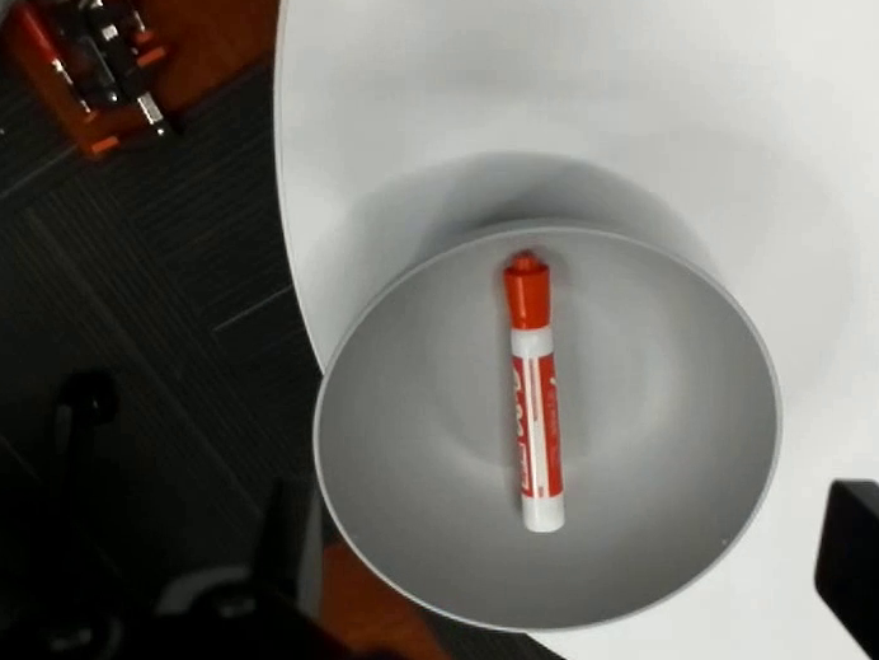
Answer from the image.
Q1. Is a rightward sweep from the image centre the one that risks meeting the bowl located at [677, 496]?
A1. yes

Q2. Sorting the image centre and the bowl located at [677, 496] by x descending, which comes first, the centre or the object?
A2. the object

